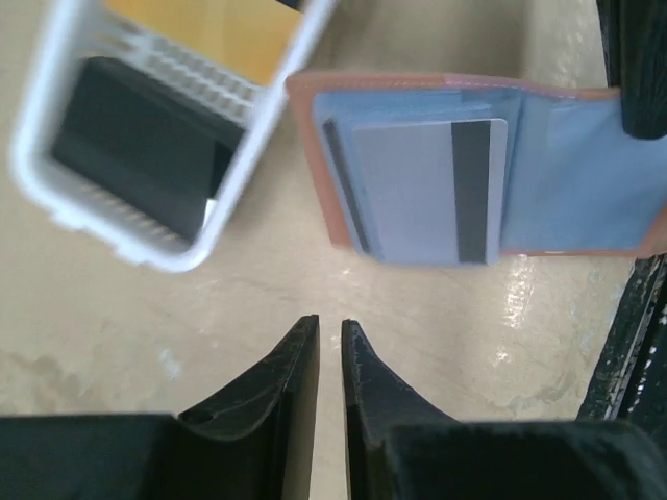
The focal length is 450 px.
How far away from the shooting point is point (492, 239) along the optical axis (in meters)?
0.189

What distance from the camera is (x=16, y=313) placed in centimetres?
29.0

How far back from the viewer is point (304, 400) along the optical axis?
0.099 m

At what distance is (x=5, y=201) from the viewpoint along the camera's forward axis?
10.71 inches

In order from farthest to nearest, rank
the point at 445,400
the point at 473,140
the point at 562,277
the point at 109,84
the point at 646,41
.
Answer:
the point at 445,400 > the point at 562,277 > the point at 109,84 > the point at 473,140 > the point at 646,41

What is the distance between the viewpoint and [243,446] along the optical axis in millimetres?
43

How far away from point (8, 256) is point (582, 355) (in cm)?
34.6

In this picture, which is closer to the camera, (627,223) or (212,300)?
(627,223)

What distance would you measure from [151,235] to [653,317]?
0.269 meters

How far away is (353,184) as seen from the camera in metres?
0.176

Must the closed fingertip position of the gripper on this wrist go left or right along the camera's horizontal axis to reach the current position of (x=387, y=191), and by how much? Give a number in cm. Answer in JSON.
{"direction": "right", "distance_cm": 2.3}

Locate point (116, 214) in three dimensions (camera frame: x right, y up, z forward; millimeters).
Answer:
(-108, 18, 226)

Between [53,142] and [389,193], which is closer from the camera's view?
[389,193]

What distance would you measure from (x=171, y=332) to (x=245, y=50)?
0.558ft

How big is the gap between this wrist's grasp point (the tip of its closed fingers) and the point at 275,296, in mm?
119

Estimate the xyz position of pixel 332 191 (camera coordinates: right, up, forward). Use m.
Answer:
(0.000, 0.023, 0.179)

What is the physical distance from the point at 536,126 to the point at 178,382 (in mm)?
250

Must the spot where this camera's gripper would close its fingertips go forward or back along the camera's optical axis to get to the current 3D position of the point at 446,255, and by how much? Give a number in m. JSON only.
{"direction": "forward", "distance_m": 0.054}

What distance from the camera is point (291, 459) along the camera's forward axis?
0.252 ft

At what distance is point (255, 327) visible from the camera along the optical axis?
0.269m

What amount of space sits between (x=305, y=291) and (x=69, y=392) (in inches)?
6.98

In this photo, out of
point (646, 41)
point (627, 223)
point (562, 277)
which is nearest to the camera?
point (646, 41)

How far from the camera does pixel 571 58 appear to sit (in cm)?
21.2

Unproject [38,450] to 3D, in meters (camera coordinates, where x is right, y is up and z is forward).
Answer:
(-0.021, -0.014, 0.032)

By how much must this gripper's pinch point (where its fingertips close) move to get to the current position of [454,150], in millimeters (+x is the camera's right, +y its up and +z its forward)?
(44, 61, 8)

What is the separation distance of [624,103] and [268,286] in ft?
0.634
